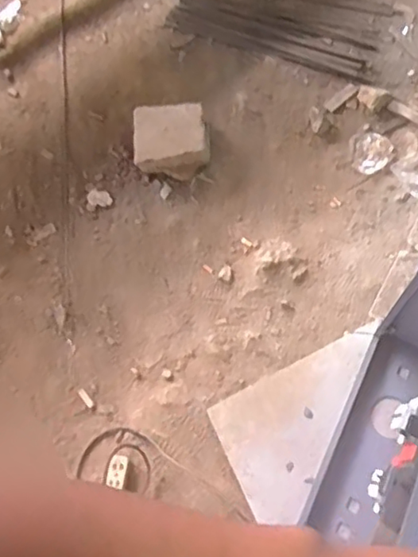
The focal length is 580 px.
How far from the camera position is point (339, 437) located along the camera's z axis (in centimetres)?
132.9

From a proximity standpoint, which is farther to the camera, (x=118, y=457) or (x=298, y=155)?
(x=298, y=155)

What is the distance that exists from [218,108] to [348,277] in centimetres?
61.5

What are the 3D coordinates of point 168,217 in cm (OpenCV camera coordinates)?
(-10.4, -17.0, 157.4)

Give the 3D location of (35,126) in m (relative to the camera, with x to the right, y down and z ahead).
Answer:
(-0.520, -0.466, 1.774)

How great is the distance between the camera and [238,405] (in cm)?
138.1

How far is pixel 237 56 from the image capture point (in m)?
1.707

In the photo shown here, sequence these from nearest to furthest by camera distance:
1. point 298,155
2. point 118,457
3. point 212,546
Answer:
point 212,546 → point 118,457 → point 298,155

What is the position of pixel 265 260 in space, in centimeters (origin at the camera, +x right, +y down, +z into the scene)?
(15.0, -5.1, 148.9)

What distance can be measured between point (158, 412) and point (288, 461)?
0.317m

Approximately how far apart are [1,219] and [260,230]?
2.266 ft

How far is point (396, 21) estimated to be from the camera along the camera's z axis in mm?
1675

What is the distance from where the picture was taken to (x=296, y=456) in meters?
1.327

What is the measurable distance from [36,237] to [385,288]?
35.99 inches

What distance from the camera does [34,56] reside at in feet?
5.664

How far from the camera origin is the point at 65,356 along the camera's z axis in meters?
1.497

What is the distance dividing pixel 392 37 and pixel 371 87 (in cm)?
21.0

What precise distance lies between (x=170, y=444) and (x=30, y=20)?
139.1 cm

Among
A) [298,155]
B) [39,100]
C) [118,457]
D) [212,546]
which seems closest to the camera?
[212,546]

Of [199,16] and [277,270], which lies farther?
[199,16]

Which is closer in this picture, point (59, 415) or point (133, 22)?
point (59, 415)

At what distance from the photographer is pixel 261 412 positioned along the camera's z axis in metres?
1.361

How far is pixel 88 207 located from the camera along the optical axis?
5.220 ft
